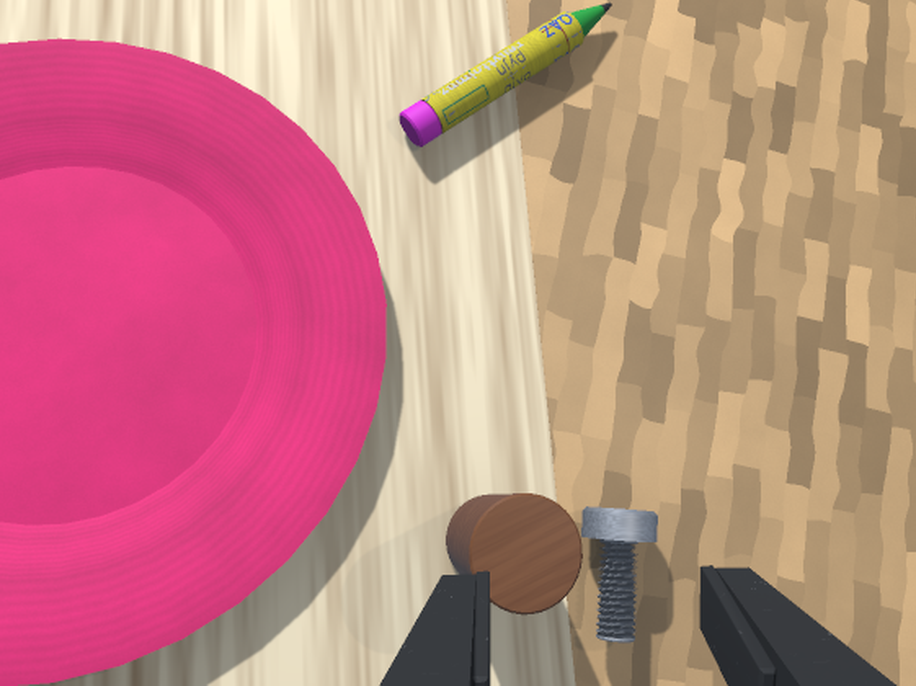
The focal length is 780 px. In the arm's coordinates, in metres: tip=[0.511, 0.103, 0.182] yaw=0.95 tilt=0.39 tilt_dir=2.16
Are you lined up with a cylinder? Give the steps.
Cylinder: at (516, 549)
Spot straight below the gripper: (498, 554)
Offset right in the image ≈ 0.005 m
Offset up in the image ≈ 0.001 m
Image right, in the arm's axes = (cos(yaw), sin(yaw)) = (cos(0.95), sin(0.95)) = (0.582, 0.813)
Image up, in the arm's axes = (-sin(yaw), cos(yaw)) = (-0.813, 0.582)
Move = offset right × image right + offset up × image up = 0.005 × (0.582, 0.813) + 0.001 × (-0.813, 0.582) = (0.002, 0.005) m
Target = tip + move = (0.511, 0.103) + (0.002, 0.005) = (0.513, 0.108) m
Length of the move = √(0.002² + 0.005²) = 0.005 m
Lined up (within 0.02 m)? 0.005 < 0.02, so yes
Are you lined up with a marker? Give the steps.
Marker: at (498, 74)
Spot straight below the gripper: (498, 554)
Offset right in the image ≈ 0.011 m
Offset up in the image ≈ 0.202 m
Image right, in the arm's axes = (cos(yaw), sin(yaw)) = (cos(0.95), sin(0.95)) = (0.582, 0.813)
Image up, in the arm's axes = (-sin(yaw), cos(yaw)) = (-0.813, 0.582)
Move = offset right × image right + offset up × image up = 0.011 × (0.582, 0.813) + 0.202 × (-0.813, 0.582) = (-0.158, 0.127) m
Target = tip + move = (0.511, 0.103) + (-0.158, 0.127) = (0.353, 0.230) m
Length of the move = √((-0.158)² + 0.127²) = 0.203 m
Lined up (within 0.02 m)? 0.203 ≥ 0.02, so no
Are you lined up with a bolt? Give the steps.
Bolt: at (618, 565)
Spot straight below the gripper: (498, 554)
Offset right in the image ≈ 0.056 m
Offset up in the image ≈ -0.010 m
Image right, in the arm's axes = (cos(yaw), sin(yaw)) = (cos(0.95), sin(0.95)) = (0.582, 0.813)
Image up, in the arm's axes = (-sin(yaw), cos(yaw)) = (-0.813, 0.582)
Move = offset right × image right + offset up × image up = 0.056 × (0.582, 0.813) + (-0.010) × (-0.813, 0.582) = (0.041, 0.040) m
Target = tip + move = (0.511, 0.103) + (0.041, 0.040) = (0.552, 0.143) m
Length of the move = √(0.041² + 0.040²) = 0.057 m
Lined up (within 0.02 m)? 0.057 ≥ 0.02, so no
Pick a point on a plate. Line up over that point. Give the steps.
Plate: at (165, 350)
Spot straight below the gripper: (498, 554)
Offset right in the image ≈ -0.122 m
Offset up in the image ≈ 0.075 m
Image right, in the arm's axes = (cos(yaw), sin(yaw)) = (cos(0.95), sin(0.95)) = (0.582, 0.813)
Image up, in the arm's axes = (-sin(yaw), cos(yaw)) = (-0.813, 0.582)
Move = offset right × image right + offset up × image up = -0.122 × (0.582, 0.813) + 0.075 × (-0.813, 0.582) = (-0.132, -0.056) m
Target = tip + move = (0.511, 0.103) + (-0.132, -0.056) = (0.379, 0.047) m
Length of the move = √((-0.132)² + (-0.056)²) = 0.143 m
Lined up to begin with (within 0.02 m)? 0.143 ≥ 0.02, so no
